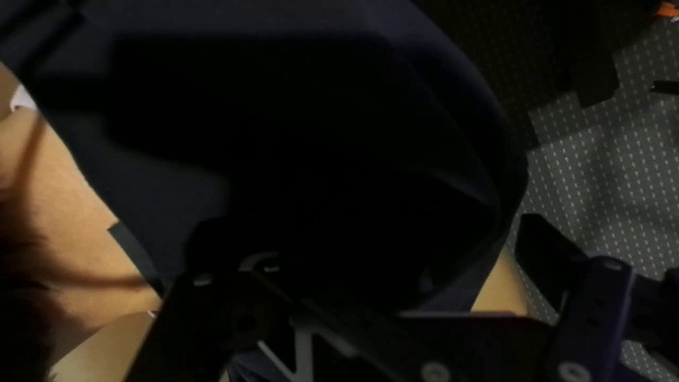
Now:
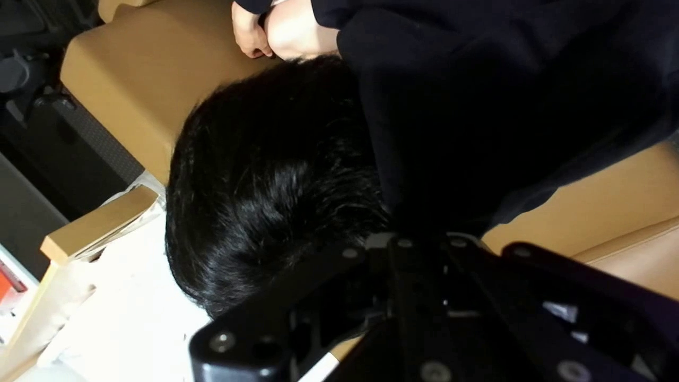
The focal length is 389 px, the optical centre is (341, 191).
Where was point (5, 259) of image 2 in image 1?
out of view
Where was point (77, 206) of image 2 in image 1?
out of view
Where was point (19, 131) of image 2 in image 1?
out of view
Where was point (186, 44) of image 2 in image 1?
out of view
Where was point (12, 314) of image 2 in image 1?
out of view
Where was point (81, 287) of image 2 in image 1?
out of view
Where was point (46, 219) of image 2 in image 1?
out of view
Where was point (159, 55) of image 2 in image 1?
out of view
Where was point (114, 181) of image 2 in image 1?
out of view
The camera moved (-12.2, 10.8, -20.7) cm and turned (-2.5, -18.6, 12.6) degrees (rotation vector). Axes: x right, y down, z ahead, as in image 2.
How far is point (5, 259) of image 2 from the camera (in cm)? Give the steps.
In image 1: out of view, so can't triangulate
Estimated depth ≈ 144.9 cm
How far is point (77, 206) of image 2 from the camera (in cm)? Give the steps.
In image 1: out of view, so can't triangulate
Estimated depth ≈ 237.6 cm
